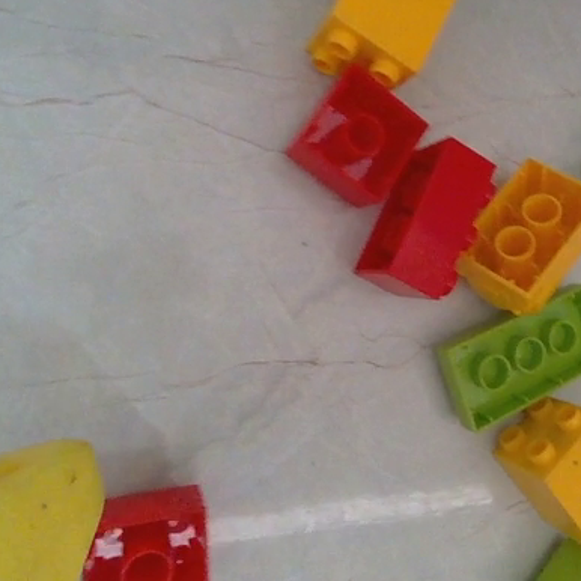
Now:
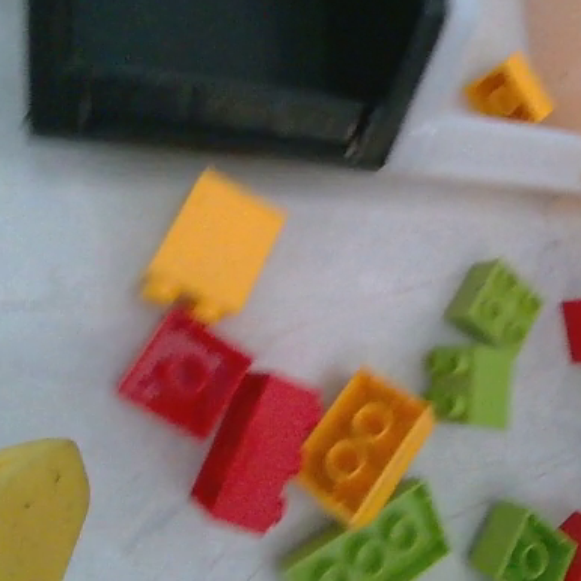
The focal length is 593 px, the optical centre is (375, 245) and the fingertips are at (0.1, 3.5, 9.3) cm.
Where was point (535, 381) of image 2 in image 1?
out of view
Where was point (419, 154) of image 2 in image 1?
out of view
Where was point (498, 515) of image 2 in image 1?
out of view
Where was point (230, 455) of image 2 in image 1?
[406, 217]
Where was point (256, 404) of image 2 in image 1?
[434, 165]
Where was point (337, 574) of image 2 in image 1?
[496, 363]
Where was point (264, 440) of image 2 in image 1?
[440, 204]
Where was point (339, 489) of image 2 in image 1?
[508, 271]
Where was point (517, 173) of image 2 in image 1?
out of view
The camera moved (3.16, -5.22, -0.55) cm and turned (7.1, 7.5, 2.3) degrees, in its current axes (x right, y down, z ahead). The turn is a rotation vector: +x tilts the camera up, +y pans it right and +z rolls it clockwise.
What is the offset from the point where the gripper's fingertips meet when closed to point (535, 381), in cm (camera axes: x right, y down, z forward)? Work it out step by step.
Match in image 1: out of view, so can't triangulate
Depth by eye ≈ 28.6 cm
Right of the camera = (x − centre x) × depth / focal length = (535 − 375) × 28.6 / 593 = 7.7 cm
Down from the camera = (y − centre y) × depth / focal length = (381 − 245) × 28.6 / 593 = 6.6 cm
From the fingertips = (right, down, depth) − fingertips = (7.7, 6.6, 28.6) − (0.1, 3.5, 9.3) = (7.6, 3.1, 19.3) cm
Between the fingers? no
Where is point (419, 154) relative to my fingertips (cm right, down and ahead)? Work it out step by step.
Match in image 1: out of view, so can't triangulate
Depth by eye ≈ 22.8 cm
Right of the camera = (x − centre x) × depth / focal length = (419 − 375) × 22.8 / 593 = 1.7 cm
Down from the camera = (y − centre y) × depth / focal length = (154 − 245) × 22.8 / 593 = -3.5 cm
From the fingertips = (right, down, depth) − fingertips = (1.7, -3.5, 22.8) − (0.1, 3.5, 9.3) = (1.6, -7.0, 13.5) cm
Between the fingers? no
